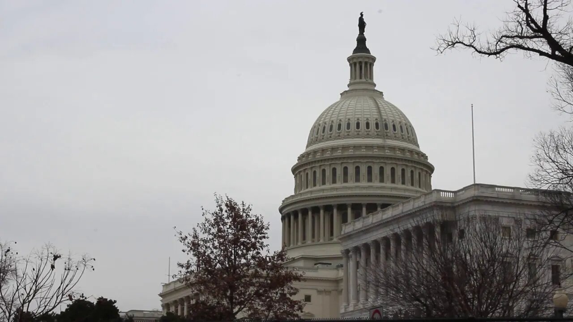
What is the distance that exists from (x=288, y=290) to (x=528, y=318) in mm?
43097

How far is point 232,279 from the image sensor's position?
6812 cm

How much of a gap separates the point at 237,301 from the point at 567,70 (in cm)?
2820

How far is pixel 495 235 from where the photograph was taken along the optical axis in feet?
259

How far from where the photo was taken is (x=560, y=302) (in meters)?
47.4

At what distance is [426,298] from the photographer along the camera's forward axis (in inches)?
2798

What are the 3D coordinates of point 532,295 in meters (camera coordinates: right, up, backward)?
(15.97, -8.73, -73.50)

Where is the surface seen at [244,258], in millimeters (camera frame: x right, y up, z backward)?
(-2631, -6149, -71188)

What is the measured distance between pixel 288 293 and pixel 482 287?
40.8ft

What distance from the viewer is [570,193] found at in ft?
187

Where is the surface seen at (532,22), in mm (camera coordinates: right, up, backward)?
(7664, 4331, -35281)

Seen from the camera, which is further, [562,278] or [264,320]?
[562,278]

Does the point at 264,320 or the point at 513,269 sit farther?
the point at 513,269

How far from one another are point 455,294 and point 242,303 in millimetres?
12863

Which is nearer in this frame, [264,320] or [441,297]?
[264,320]

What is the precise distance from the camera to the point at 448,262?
2901 inches

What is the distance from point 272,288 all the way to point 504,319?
3926 centimetres

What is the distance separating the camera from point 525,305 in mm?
77562

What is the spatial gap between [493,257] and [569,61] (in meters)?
39.5

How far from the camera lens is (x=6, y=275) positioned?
79312mm

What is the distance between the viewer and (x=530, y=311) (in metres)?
67.6
